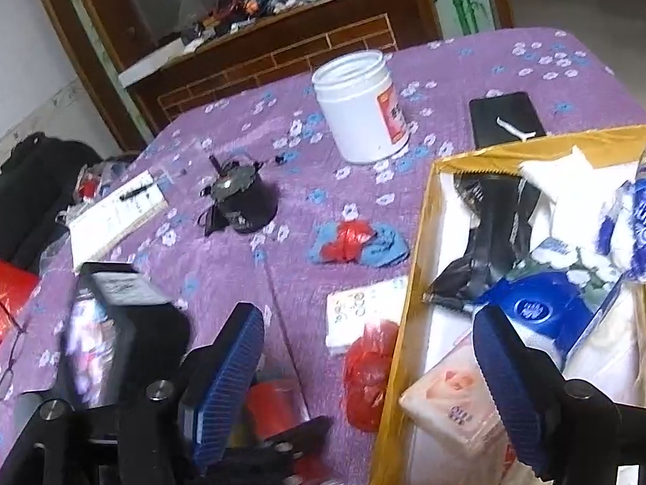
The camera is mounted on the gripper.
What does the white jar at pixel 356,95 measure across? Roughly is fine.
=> Around 8 cm.
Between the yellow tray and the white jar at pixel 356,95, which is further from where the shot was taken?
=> The white jar.
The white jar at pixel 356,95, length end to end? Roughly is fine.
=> Around 13 cm.
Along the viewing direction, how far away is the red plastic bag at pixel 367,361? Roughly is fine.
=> Around 21 cm.
